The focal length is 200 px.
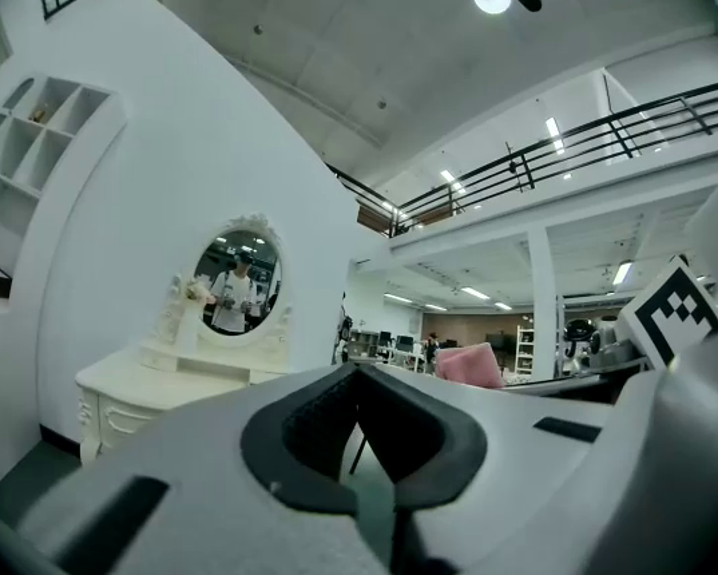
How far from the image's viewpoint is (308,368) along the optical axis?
1139 mm

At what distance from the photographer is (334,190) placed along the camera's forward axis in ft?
4.41

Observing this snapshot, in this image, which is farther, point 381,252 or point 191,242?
point 381,252

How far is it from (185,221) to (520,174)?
360.3 centimetres

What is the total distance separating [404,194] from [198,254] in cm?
542.8

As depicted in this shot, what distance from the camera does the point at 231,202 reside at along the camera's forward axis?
91.8 cm

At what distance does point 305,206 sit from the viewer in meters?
1.19

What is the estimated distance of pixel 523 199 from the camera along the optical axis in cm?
179.3

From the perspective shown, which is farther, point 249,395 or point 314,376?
point 314,376

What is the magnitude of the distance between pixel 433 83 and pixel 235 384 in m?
5.24

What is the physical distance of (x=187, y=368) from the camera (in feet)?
2.28

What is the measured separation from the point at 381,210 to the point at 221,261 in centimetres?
354.1

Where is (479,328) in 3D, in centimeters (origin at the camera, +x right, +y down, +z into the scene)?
(353.6, 126.3, 548.6)

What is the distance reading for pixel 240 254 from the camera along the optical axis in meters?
0.98

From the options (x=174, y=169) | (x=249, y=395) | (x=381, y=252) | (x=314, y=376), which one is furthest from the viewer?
(x=381, y=252)

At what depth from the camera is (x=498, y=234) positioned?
2.11 meters

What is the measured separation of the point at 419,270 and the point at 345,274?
122.07 inches

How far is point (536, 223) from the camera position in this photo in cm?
170.4

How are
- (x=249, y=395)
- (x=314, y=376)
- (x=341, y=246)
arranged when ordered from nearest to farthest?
(x=249, y=395) → (x=314, y=376) → (x=341, y=246)

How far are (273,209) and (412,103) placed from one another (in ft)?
14.48

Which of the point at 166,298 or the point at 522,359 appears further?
the point at 522,359

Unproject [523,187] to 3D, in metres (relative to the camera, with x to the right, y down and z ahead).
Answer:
(2.253, -1.285, 2.095)

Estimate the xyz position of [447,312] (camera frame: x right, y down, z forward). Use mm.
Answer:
(2524, 742, 5561)
